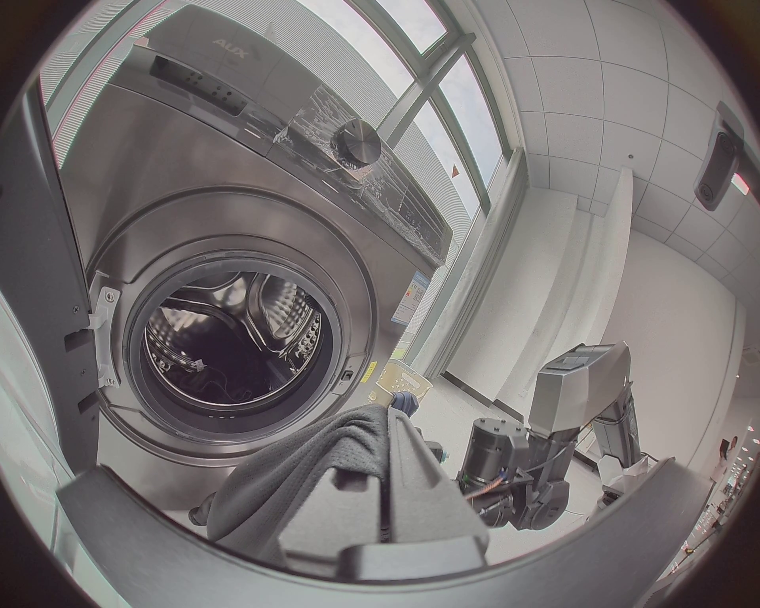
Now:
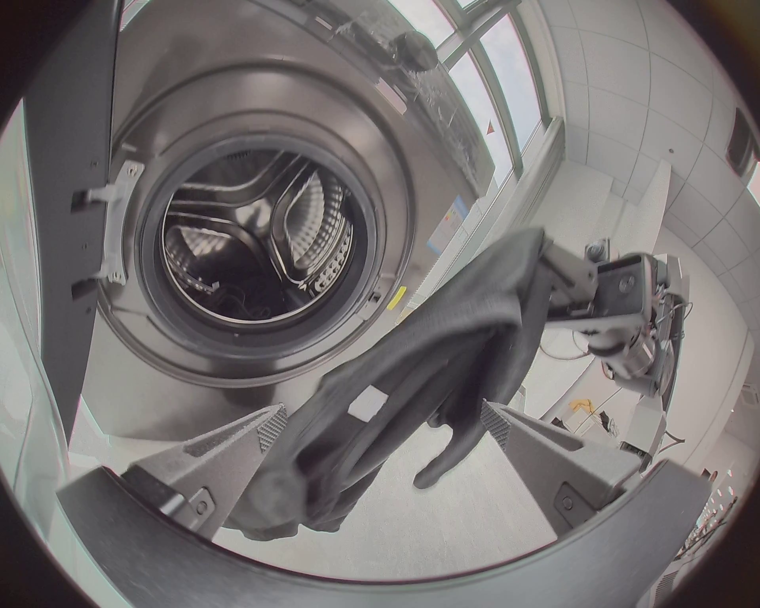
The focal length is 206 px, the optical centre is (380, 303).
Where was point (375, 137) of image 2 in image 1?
[326, 239]
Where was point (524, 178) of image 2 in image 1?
[492, 212]
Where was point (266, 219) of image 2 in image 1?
[242, 295]
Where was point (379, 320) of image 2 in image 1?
[354, 394]
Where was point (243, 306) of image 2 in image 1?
[225, 391]
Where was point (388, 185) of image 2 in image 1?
[345, 280]
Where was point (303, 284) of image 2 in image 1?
[283, 353]
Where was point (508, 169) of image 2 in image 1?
[476, 207]
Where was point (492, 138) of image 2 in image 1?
[457, 180]
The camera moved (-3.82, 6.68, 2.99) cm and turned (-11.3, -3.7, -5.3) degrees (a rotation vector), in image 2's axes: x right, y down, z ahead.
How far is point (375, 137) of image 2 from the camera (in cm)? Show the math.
Match in image 1: (326, 239)
Lens distortion: too large to triangulate
Depth: about 21.0 cm
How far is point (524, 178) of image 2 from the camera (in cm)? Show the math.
Match in image 1: (492, 212)
Lens distortion: too large to triangulate
Depth: about 157.3 cm
